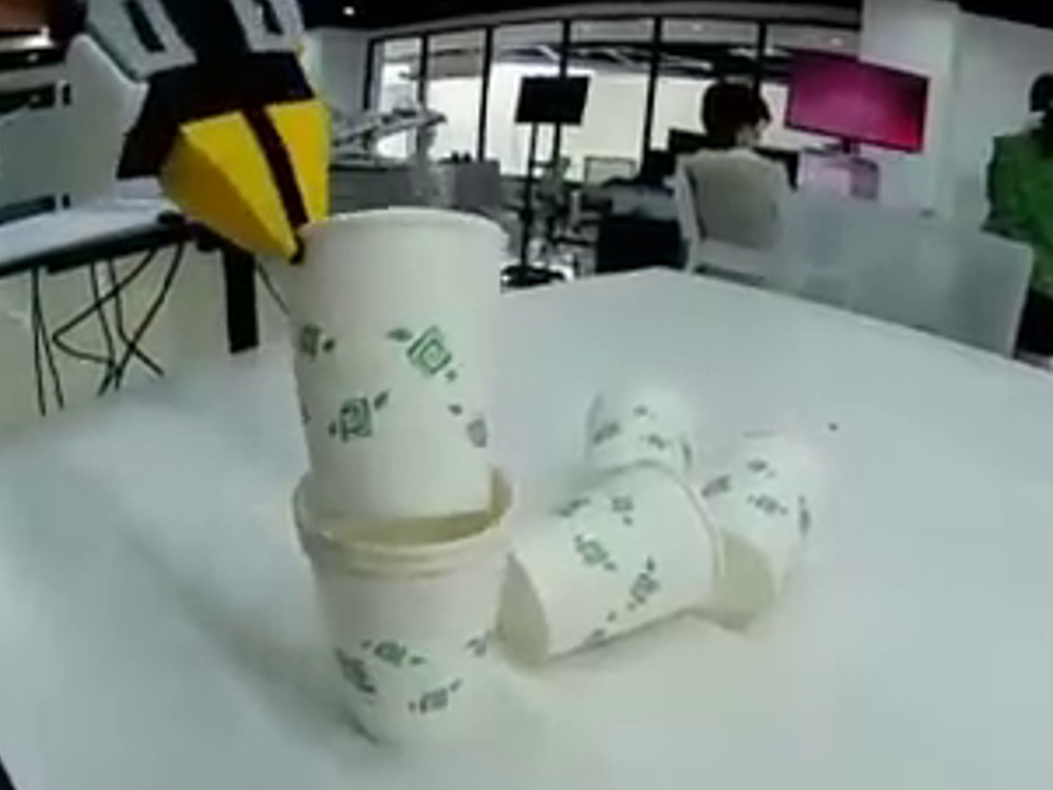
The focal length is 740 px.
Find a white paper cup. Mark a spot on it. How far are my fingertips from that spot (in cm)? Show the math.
Where the fingertips would meet: pixel (619, 773), depth ≈ 12.8 cm
White paper cup: pixel (620, 557), depth ≈ 29.6 cm
Ahead = object depth − fingertip depth = 29.6 − 12.8 = 16.8 cm
Right of the fingertips ≈ 1.4 cm
Down from the fingertips ≈ -2.1 cm
Distance = √(ahead² + right² + down²) = √(16.8² + 1.4² + (-2.1)²) = 17.0 cm
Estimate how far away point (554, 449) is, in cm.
52.1
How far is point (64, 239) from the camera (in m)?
0.490
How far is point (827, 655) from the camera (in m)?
0.325
